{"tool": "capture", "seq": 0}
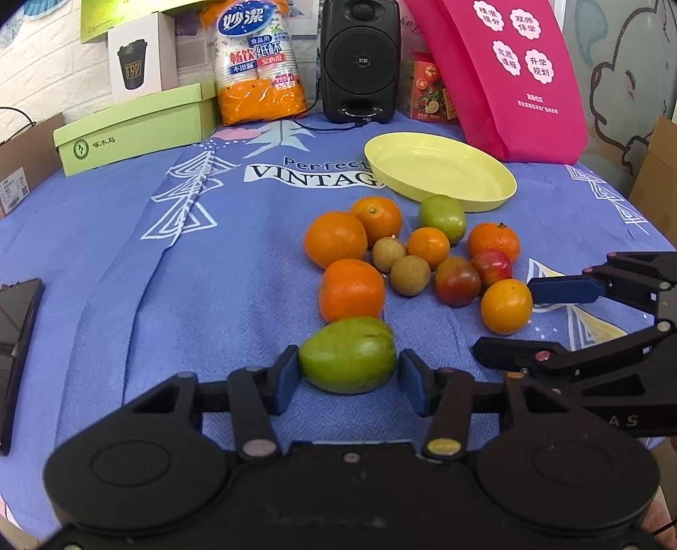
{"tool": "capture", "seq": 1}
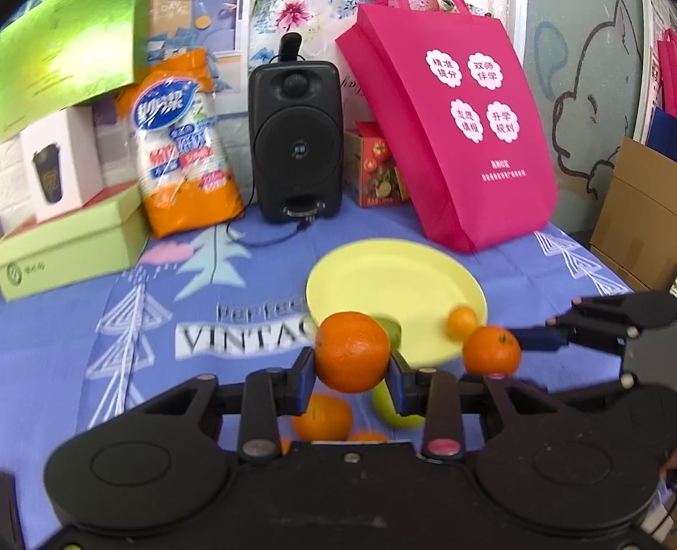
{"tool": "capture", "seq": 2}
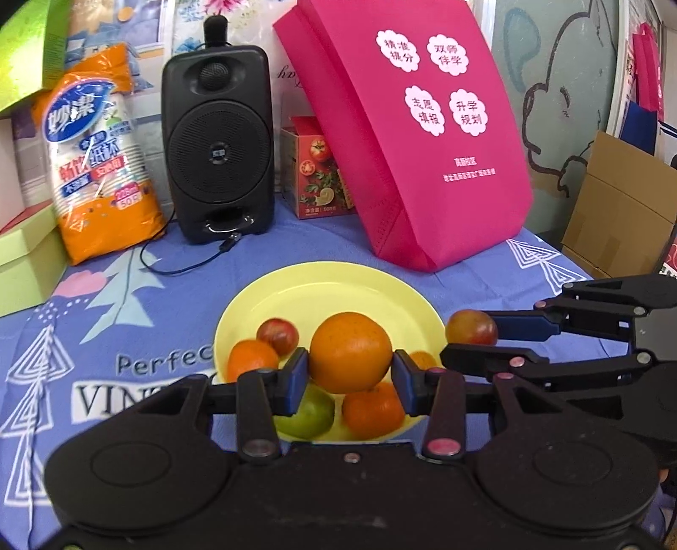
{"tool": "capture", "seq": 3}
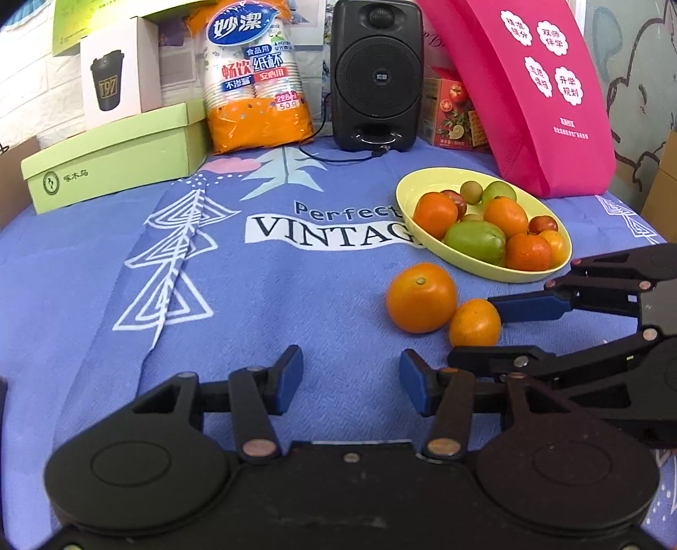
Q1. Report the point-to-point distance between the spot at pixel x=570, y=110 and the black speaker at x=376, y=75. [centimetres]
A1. 32.4 centimeters

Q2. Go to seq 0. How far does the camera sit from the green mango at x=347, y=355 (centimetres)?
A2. 13.6 centimeters

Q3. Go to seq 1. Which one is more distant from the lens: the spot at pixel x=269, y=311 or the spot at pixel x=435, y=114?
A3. the spot at pixel x=435, y=114

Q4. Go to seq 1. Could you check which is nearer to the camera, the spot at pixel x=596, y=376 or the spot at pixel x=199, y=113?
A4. the spot at pixel x=596, y=376

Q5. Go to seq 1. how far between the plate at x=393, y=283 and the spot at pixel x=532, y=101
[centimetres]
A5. 44.0 centimeters

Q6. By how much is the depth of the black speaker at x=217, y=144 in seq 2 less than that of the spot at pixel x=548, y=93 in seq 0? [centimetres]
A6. 12.3 centimeters

